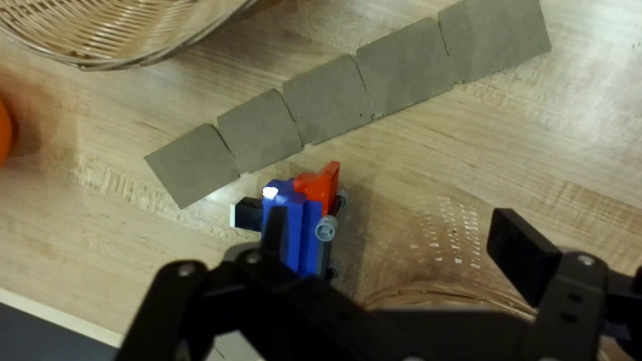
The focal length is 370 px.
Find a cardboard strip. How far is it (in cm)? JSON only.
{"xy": [257, 127], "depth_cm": 24.6}
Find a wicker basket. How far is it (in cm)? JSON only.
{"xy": [94, 34], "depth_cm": 20.8}
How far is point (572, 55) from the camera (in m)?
0.210
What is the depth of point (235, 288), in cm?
10.9
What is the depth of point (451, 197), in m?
0.245
